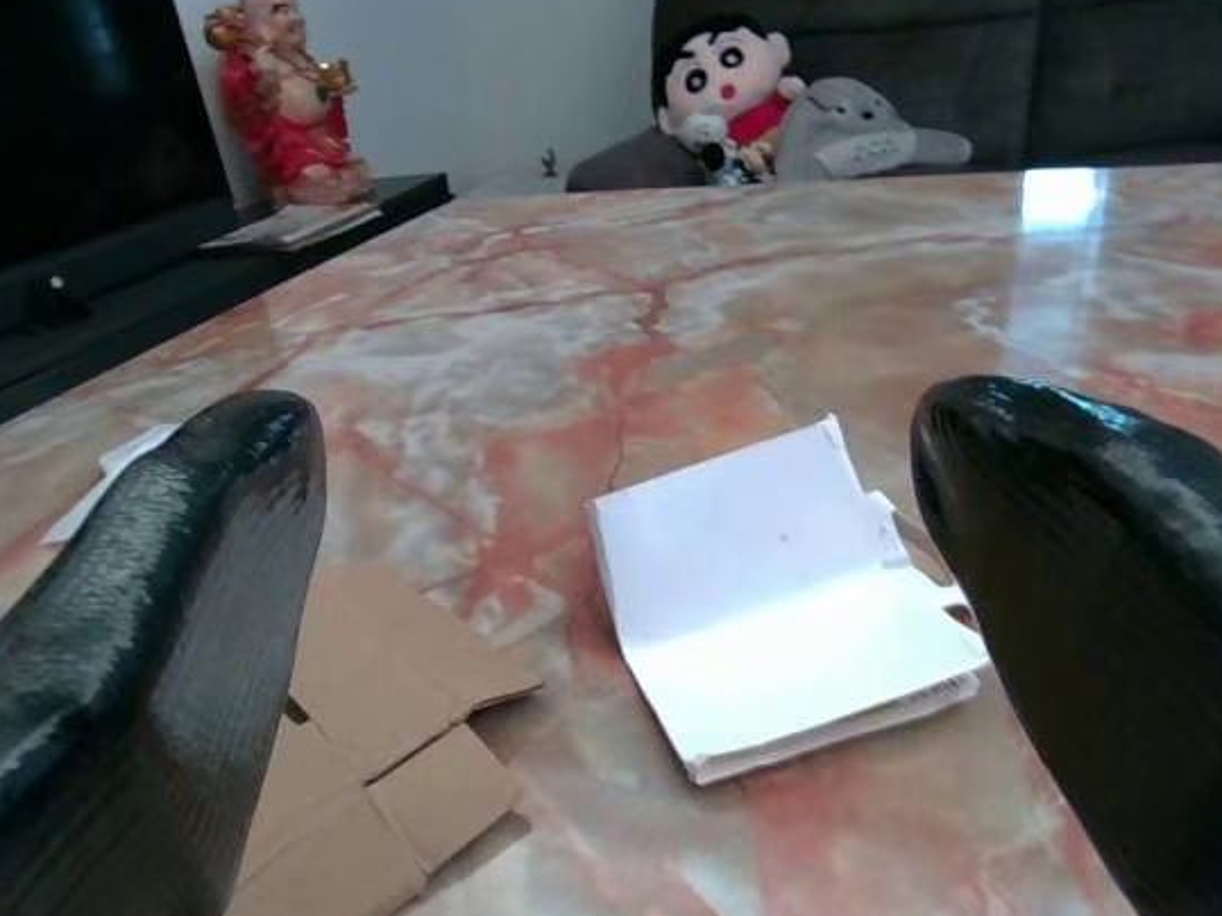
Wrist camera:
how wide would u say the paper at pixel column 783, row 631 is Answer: 0.092m
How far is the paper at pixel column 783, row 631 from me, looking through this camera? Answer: 0.263m
